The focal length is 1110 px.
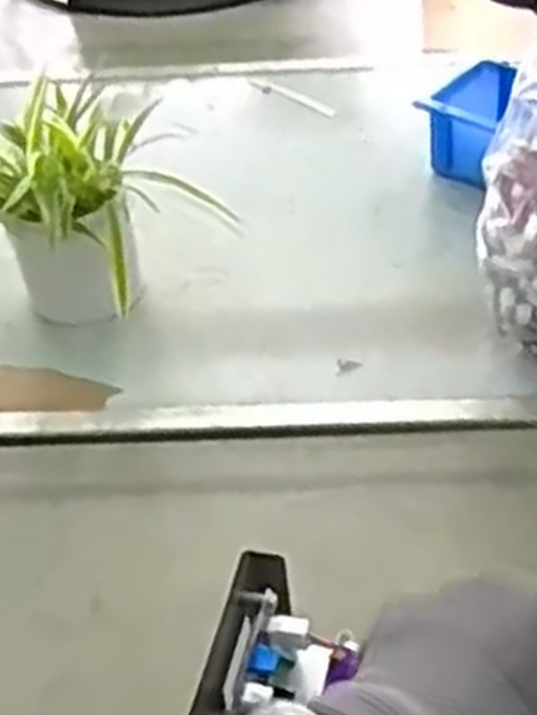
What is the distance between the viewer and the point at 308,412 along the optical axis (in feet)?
2.592

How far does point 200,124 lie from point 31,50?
288 mm

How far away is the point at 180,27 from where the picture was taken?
1294mm

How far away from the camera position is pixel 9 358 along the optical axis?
91.4 cm

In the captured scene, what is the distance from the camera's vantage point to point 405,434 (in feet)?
2.515

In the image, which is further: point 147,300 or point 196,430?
point 147,300

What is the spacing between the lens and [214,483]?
2.469 feet

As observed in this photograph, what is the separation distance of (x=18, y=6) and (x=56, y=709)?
0.957 m

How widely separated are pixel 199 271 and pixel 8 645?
35.2 centimetres

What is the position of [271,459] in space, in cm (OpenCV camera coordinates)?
(0.3, 7.0, 75.9)

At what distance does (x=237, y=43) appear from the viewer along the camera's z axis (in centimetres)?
126.5

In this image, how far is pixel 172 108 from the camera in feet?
3.688

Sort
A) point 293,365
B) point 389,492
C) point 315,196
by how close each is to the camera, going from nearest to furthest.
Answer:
point 389,492 < point 293,365 < point 315,196

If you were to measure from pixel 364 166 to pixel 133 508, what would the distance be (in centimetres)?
43.9

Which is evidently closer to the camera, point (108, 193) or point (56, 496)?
point (56, 496)

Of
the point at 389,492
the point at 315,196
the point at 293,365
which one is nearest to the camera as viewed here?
the point at 389,492

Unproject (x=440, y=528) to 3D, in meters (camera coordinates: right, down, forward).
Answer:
(0.110, 0.109, 0.700)

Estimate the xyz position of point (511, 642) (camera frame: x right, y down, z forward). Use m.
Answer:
(0.075, 0.089, 0.338)

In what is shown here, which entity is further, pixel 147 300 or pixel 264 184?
pixel 264 184

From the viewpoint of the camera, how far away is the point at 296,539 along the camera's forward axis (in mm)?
706

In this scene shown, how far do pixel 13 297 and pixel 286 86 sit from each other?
0.400m

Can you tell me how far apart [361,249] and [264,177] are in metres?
0.149

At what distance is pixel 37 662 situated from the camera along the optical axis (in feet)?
2.191
